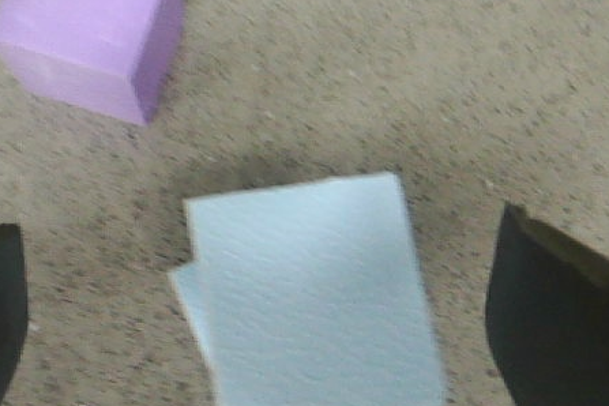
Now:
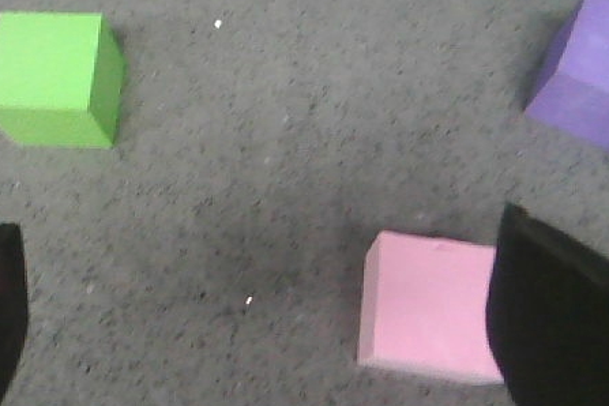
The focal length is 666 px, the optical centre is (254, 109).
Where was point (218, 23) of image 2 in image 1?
out of view
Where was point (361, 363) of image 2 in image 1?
out of view
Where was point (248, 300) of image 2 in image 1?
out of view
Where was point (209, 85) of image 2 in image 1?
out of view
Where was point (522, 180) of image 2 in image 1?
[14, 174]
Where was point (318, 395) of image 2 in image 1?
out of view
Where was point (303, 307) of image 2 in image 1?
out of view
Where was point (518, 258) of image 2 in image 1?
on the gripper
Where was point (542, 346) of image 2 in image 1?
on the gripper
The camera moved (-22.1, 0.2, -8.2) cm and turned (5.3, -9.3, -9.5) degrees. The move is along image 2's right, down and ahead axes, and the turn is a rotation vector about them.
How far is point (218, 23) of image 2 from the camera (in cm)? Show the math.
Match in image 1: out of view, so can't triangulate
Estimated depth ~ 44.6 cm
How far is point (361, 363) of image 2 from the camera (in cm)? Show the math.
Match in image 1: out of view, so can't triangulate
Estimated depth ~ 35.1 cm
